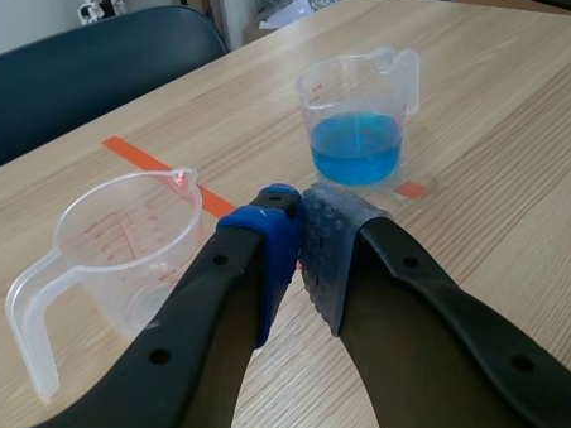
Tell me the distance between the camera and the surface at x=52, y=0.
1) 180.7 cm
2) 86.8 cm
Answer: 1) 180.7 cm
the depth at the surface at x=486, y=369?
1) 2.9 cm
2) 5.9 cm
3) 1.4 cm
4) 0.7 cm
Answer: 2) 5.9 cm
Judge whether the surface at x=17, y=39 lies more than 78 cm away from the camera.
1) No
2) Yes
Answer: 2) Yes
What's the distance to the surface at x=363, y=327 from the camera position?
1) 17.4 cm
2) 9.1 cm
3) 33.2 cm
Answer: 2) 9.1 cm
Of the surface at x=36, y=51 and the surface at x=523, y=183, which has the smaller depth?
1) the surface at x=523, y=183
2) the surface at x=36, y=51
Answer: 1) the surface at x=523, y=183
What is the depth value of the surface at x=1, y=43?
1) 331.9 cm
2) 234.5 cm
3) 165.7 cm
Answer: 3) 165.7 cm
